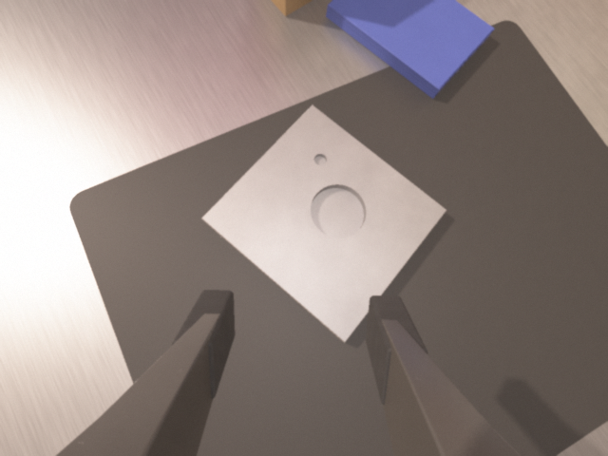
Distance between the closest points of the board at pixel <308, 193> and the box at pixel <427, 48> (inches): 2.6
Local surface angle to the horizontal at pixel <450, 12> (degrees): 0
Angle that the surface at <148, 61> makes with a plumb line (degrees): 90
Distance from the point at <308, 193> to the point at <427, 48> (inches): 5.3
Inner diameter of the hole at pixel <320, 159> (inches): 0.3
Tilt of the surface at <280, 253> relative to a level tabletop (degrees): 0
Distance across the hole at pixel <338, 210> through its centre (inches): 1.3
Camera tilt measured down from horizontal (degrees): 75
